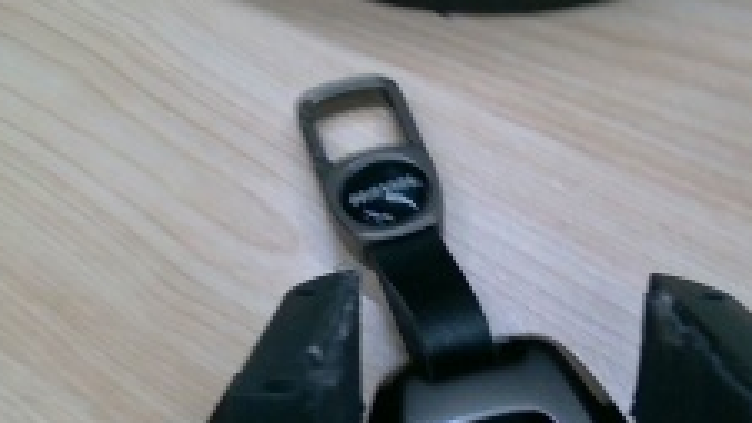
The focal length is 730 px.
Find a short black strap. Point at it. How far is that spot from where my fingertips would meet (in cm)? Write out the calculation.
Where the fingertips would meet: pixel (498, 348), depth: about 11.2 cm
Short black strap: pixel (434, 304), depth: about 9.4 cm
Ahead = object depth - fingertip depth = 9.4 - 11.2 = -1.8 cm
Right of the fingertips: about -1.0 cm
Down from the fingertips: about -0.7 cm
Total distance = sqrt(ahead^2 + right^2 + down^2) = sqrt((-1.8)^2 + (-1.0)^2 + (-0.7)^2) = 2.2 cm
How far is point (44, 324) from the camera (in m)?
0.12
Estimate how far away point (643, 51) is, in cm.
15.4
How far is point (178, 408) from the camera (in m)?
0.12
